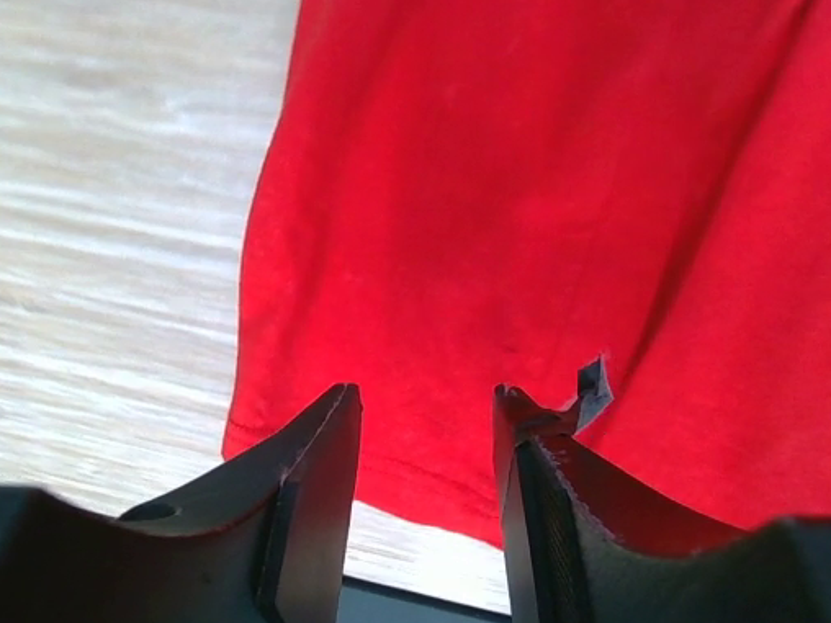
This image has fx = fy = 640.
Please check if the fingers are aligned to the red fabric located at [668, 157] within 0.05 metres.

no

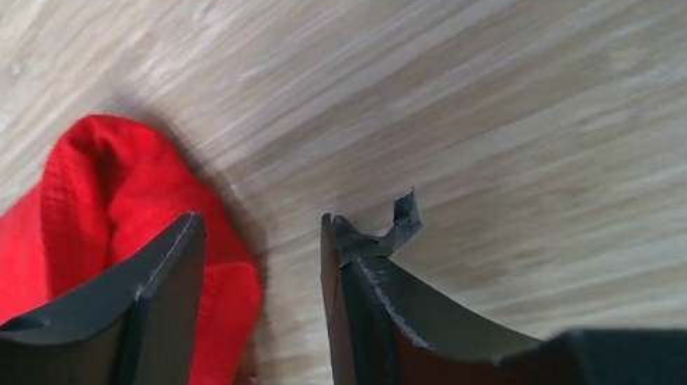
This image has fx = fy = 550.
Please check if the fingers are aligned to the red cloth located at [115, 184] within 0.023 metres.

no

